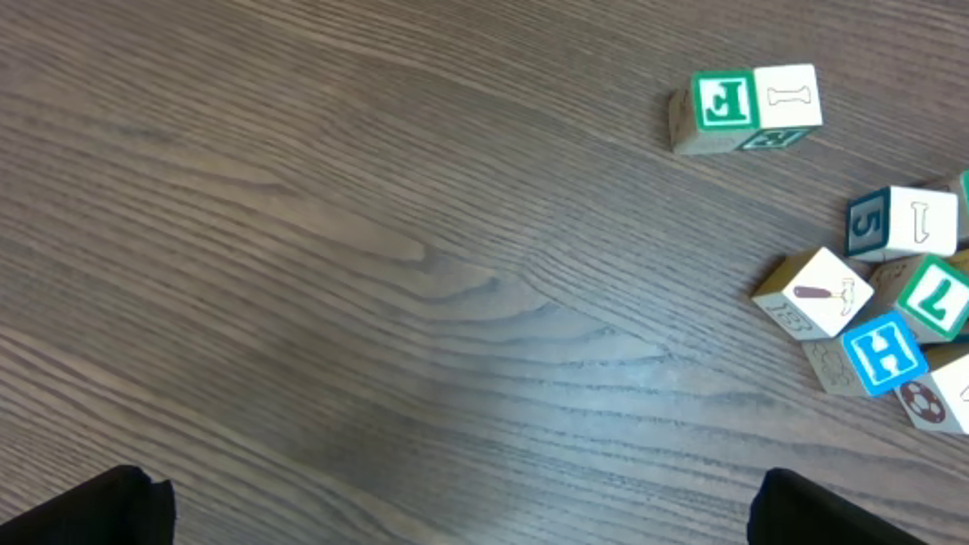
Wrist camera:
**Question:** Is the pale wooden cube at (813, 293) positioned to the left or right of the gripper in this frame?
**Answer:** right

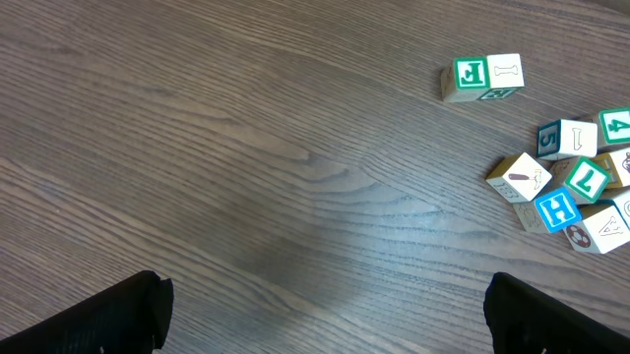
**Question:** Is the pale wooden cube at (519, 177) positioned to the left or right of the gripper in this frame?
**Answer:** right

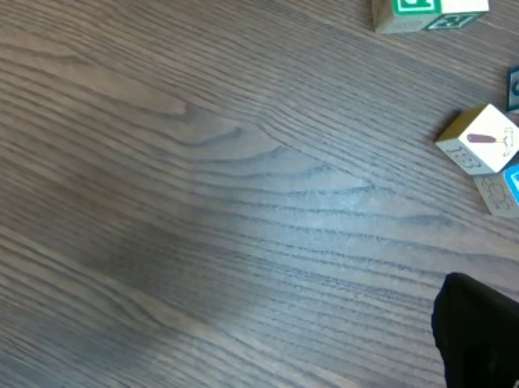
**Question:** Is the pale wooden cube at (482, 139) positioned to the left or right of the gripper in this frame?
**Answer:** right

